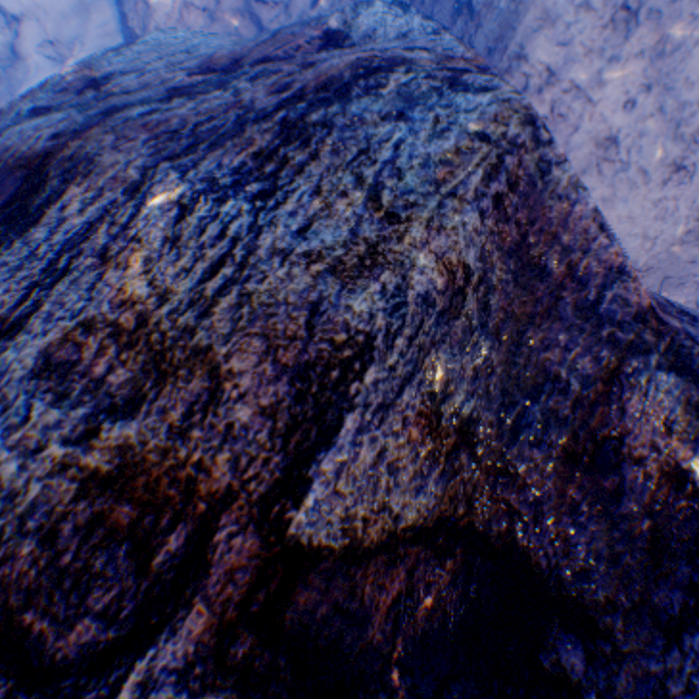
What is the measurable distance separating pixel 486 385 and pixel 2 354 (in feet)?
4.81

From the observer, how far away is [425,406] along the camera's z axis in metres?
1.85

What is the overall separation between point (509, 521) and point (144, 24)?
26.3 ft

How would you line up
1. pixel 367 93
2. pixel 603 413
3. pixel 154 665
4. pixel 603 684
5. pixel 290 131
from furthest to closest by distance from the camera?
1. pixel 367 93
2. pixel 290 131
3. pixel 603 413
4. pixel 603 684
5. pixel 154 665

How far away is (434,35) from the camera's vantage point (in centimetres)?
359

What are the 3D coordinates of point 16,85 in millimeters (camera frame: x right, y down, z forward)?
(-4744, -3869, 9247)

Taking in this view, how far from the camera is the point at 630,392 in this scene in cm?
208

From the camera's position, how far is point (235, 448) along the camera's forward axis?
181 centimetres

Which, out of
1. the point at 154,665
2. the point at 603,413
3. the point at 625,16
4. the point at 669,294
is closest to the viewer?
the point at 154,665

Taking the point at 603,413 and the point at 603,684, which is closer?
the point at 603,684

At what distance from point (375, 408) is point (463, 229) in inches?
25.1

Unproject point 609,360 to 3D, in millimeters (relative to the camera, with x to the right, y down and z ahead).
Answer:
(938, 36, 2112)

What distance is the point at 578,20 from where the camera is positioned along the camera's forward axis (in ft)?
15.6

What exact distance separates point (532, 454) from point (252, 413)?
0.98 m

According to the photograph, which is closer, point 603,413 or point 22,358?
point 22,358

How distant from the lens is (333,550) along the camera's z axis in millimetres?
1758

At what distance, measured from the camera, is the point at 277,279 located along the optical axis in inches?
74.2

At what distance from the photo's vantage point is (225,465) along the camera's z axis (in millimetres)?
1808

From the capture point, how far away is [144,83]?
3.59 metres

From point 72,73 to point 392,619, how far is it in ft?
12.8

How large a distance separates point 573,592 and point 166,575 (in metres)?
1.25

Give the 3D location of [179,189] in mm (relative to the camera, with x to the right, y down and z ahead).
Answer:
(-560, -552, 2128)

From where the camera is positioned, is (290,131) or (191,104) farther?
(191,104)
